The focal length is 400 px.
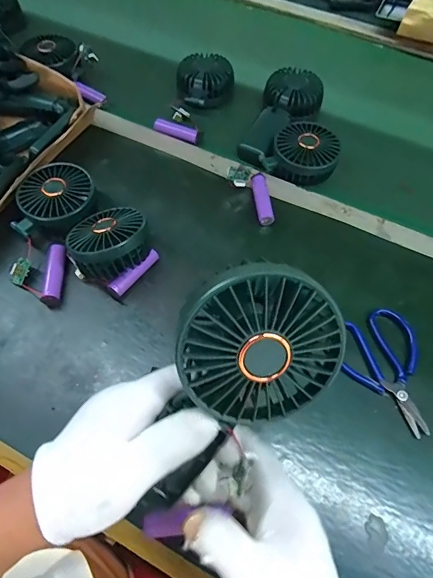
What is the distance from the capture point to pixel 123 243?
15.65 inches

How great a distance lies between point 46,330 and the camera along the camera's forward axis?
42.5 cm

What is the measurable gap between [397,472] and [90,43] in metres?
0.72

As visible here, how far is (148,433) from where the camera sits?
0.22m

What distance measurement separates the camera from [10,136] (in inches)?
21.09

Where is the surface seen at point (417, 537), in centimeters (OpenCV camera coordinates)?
(17.0, 21.0, 33.4)

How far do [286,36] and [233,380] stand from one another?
773mm

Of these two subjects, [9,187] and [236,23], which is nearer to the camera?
[9,187]

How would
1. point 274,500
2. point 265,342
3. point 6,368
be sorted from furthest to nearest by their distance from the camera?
point 6,368, point 274,500, point 265,342

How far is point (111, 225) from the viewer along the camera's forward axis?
0.42 meters

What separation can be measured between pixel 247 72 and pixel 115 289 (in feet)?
2.02

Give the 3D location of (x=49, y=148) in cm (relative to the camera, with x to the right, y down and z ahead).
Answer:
(-20.8, -17.5, 49.2)

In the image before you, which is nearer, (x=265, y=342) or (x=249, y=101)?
(x=265, y=342)

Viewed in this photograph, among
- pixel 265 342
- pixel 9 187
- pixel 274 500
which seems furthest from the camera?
pixel 9 187

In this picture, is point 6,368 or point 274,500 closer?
point 274,500

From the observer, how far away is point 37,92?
54.2cm

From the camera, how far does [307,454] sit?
366 millimetres

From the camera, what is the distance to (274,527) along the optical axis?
0.25 metres

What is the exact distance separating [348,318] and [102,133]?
415mm

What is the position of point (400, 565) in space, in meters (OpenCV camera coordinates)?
(0.152, 0.228, 0.326)

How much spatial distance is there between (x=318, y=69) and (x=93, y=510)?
813mm

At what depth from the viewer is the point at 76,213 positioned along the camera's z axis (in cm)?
45.2

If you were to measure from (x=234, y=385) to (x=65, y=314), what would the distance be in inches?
11.42
